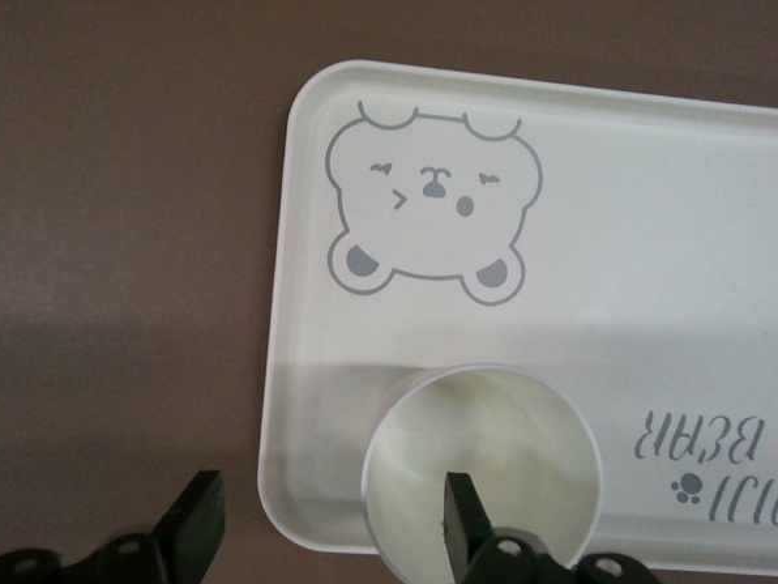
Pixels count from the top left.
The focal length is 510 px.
| jaw alignment to the cup located at (486,421) (millimetres) | right: 68, up: 7 |
| the cream bear tray located at (576,235) left/right of gripper | right |
| TCP approach offset of the cup located at (486,421) (millimetres) | 76 |
| Tool tip up/down in camera frame to the cream bear tray located at (576,235) | up |
